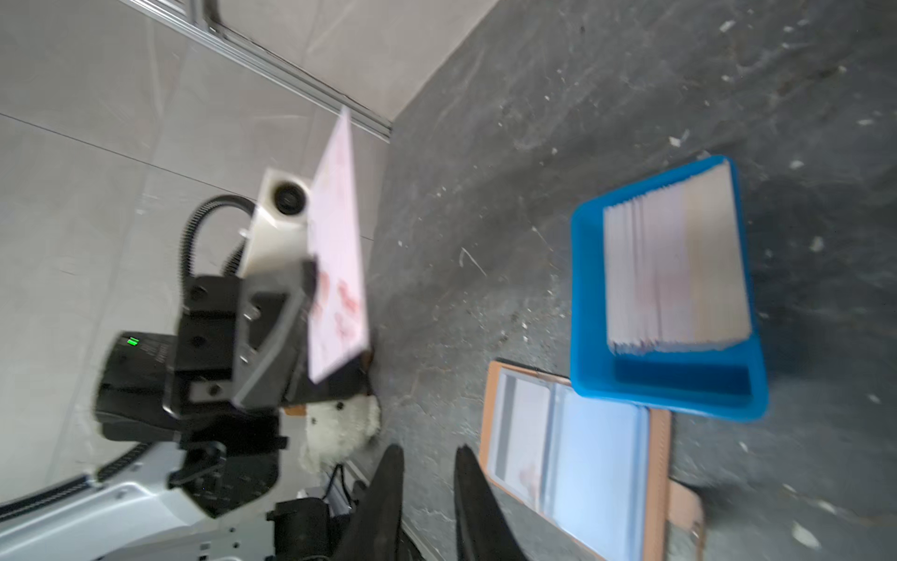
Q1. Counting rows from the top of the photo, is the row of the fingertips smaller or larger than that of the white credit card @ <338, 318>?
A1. Larger.

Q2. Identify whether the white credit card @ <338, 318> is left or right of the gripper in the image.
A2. Left.

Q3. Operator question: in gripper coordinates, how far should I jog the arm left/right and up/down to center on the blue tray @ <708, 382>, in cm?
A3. 16.6 centimeters to the right; 4.8 centimeters down.

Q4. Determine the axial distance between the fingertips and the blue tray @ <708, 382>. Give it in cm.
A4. 8.3 centimeters.

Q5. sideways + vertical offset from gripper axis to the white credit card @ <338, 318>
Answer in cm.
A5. 3.3 centimeters to the left; 2.9 centimeters up.

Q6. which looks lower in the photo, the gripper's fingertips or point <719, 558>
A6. Point <719, 558>.

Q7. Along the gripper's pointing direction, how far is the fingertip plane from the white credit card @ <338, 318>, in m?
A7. 0.028 meters.

